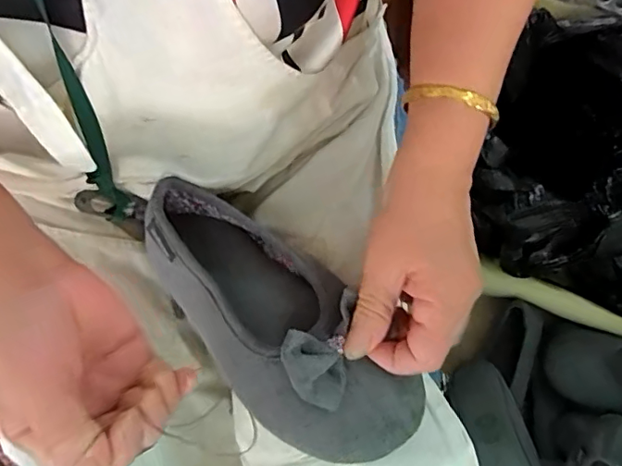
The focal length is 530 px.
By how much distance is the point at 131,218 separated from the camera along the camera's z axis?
0.427 meters

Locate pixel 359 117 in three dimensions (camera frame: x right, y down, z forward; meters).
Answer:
(0.039, -0.090, 0.410)

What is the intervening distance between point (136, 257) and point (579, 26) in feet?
2.113

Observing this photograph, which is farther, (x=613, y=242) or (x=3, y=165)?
(x=613, y=242)

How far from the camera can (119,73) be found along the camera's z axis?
257 millimetres

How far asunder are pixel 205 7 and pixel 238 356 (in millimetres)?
210

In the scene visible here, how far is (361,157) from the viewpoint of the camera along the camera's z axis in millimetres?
408

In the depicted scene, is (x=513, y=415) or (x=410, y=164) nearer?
(x=410, y=164)

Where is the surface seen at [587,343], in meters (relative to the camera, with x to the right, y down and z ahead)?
(0.364, 0.146, 0.663)

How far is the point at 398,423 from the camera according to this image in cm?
30.6

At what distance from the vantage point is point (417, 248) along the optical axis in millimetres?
292

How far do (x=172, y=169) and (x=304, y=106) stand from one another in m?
0.100

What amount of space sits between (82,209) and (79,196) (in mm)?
10

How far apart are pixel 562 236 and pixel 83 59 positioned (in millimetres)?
504

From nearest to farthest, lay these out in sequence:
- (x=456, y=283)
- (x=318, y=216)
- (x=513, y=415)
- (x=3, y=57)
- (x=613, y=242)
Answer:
(x=3, y=57) < (x=456, y=283) < (x=318, y=216) < (x=613, y=242) < (x=513, y=415)

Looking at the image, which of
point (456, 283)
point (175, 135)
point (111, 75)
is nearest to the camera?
point (111, 75)

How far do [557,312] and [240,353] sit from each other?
1.693 feet

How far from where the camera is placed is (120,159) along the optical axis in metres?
0.353

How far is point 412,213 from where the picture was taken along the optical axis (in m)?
0.299

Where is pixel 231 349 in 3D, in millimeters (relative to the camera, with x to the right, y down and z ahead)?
(-49, 75, 346)

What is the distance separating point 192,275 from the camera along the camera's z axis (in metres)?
0.365

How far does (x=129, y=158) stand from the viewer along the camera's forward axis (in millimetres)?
354

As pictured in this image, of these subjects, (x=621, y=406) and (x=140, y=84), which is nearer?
(x=140, y=84)
